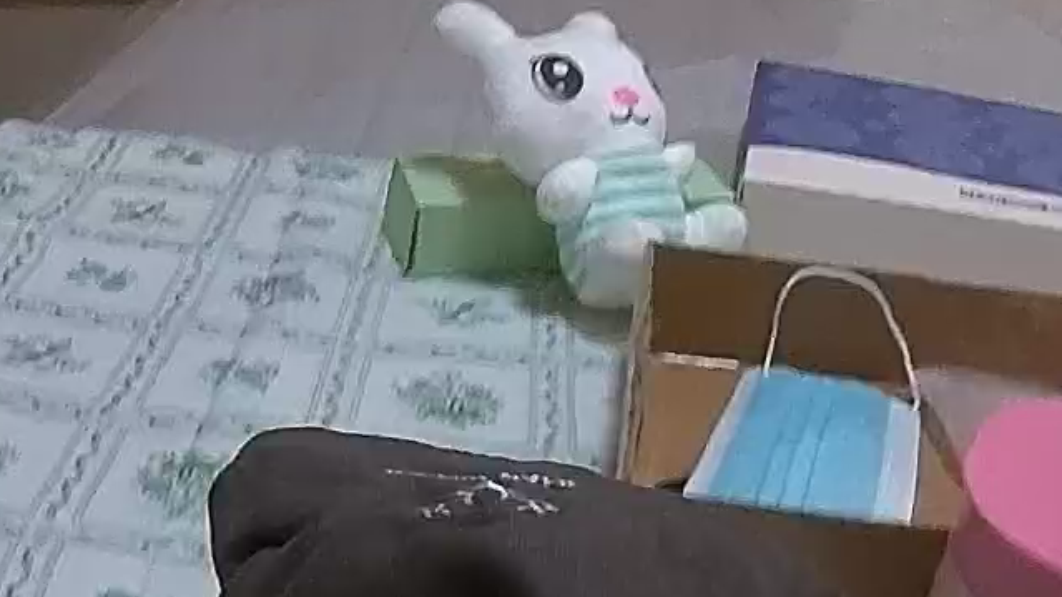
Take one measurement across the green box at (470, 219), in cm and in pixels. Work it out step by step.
Physical size ≈ 6.9 cm
Edge pixels: (470, 158), (470, 275)
Size in the image = 275 - 158 = 117 px
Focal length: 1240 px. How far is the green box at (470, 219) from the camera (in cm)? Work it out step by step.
Depth = focal length × physical size / size in the image = 1240 × 6.9 / 117 = 73.1 cm
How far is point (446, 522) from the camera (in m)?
0.153
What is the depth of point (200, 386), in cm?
55.2
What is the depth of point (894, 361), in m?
0.612
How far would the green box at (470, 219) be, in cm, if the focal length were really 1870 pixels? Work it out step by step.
Depth = focal length × physical size / size in the image = 1870 × 6.9 / 117 = 110.3 cm
